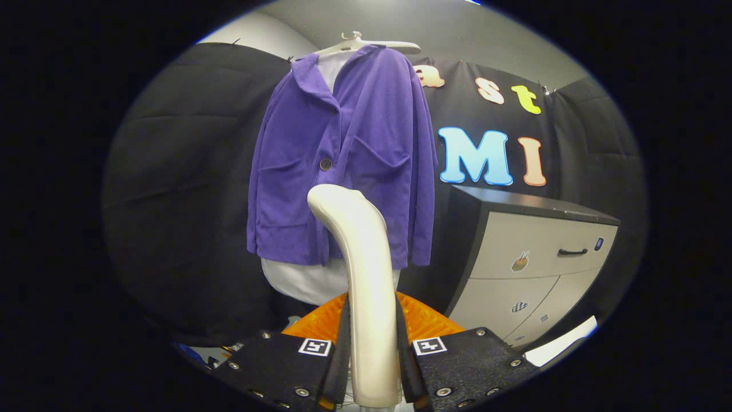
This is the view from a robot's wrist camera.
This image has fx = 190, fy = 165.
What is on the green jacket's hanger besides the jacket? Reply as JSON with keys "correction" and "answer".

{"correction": "The jacket is purple, not green.", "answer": "a white garment underneath"}

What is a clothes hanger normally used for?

It is used for hanging up clothes so they keep their shape.

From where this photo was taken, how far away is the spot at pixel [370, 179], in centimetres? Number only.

30.8

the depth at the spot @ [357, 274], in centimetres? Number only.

12.0

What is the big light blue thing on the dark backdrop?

A letter M

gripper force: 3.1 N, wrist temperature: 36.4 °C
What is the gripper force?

The gripper force is 3.1 N.

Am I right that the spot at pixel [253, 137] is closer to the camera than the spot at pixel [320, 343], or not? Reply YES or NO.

NO

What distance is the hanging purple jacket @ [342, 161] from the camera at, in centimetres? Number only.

29.3

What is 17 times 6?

17 times 6 is 102.

